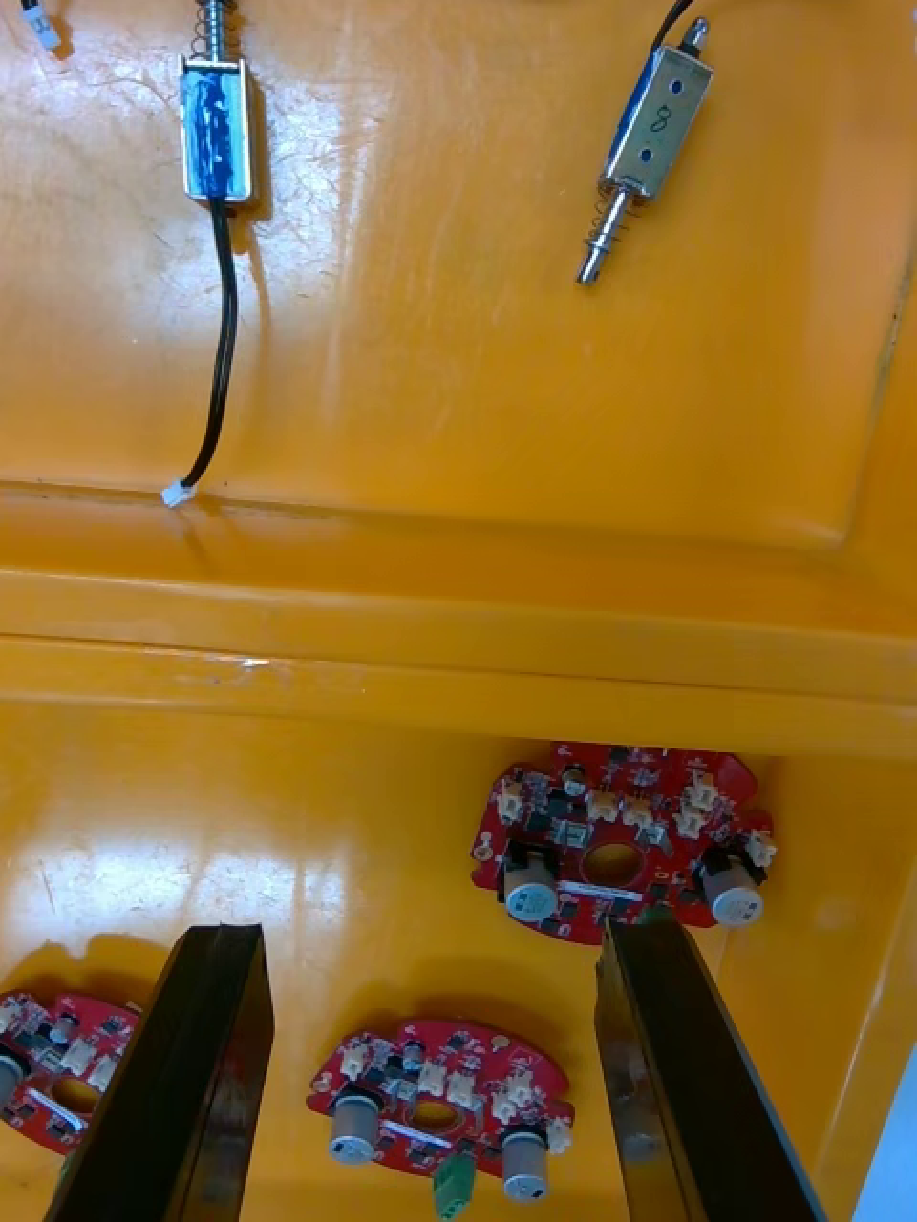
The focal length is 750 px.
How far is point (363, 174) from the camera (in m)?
0.190
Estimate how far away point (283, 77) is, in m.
0.183
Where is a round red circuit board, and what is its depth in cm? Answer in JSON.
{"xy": [486, 1083], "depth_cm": 25.6}
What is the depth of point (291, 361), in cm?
20.3
